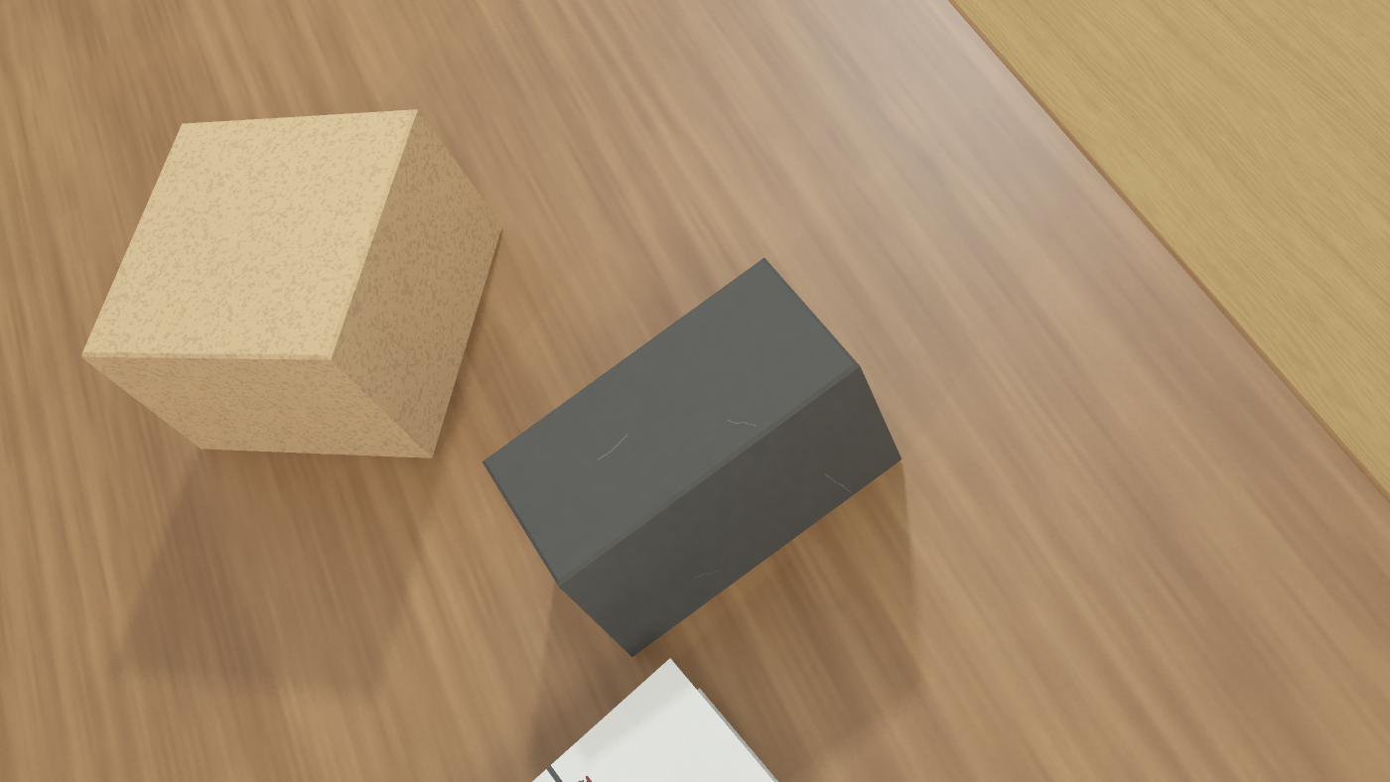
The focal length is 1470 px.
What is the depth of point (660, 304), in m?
0.374
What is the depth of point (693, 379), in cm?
30.6
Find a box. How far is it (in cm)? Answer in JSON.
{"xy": [301, 286], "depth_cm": 34.5}
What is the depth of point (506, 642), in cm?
34.0
